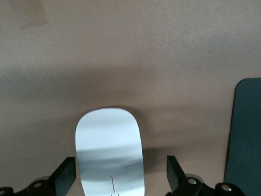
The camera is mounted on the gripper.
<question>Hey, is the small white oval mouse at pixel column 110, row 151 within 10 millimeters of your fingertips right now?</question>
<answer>No</answer>
